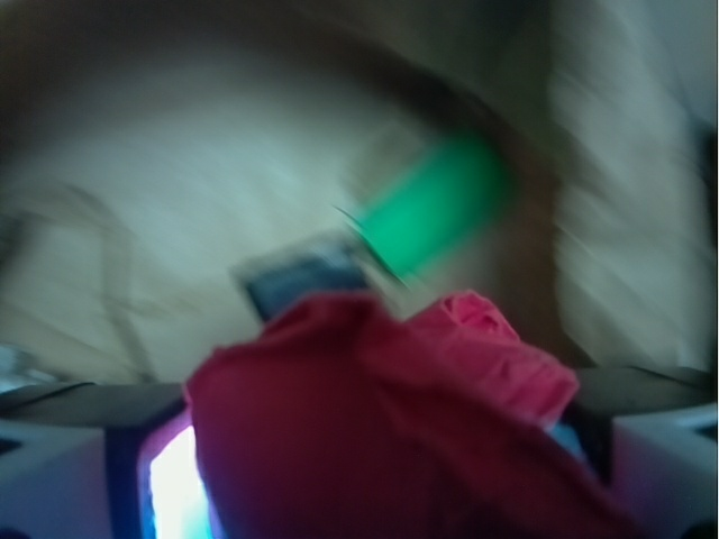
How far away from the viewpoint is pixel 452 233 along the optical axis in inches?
6.28

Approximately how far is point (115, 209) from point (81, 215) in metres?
0.01

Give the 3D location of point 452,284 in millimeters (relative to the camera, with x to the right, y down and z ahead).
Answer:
(48, 4, 160)

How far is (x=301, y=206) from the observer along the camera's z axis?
155 millimetres

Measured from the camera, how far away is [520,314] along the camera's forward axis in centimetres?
16.4

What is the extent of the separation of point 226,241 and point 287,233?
2.5 centimetres

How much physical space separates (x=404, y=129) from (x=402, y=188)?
2.5 cm

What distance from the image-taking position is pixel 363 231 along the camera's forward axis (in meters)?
0.16

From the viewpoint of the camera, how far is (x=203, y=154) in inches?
5.80

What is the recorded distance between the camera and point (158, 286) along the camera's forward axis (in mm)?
148

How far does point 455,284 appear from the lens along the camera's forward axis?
160mm

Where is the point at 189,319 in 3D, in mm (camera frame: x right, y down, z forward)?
(-62, 18, 150)

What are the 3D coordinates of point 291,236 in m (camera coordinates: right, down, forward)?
(-0.021, -0.016, 0.155)

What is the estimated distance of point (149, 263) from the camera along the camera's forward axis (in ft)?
0.48

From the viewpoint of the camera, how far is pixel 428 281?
159mm

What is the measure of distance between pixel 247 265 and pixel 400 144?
0.270 ft

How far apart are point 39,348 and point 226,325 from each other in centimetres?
7.6
